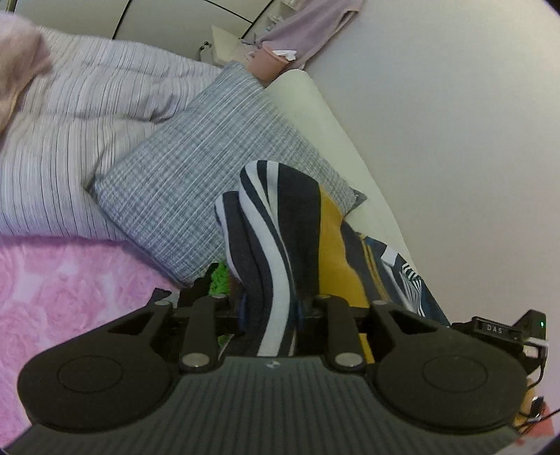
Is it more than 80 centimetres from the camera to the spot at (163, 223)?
no
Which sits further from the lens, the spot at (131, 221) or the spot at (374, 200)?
the spot at (374, 200)
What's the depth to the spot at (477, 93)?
about 46.9 centimetres
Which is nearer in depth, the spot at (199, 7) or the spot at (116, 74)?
the spot at (116, 74)
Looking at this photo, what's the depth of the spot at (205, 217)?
about 39.9 centimetres
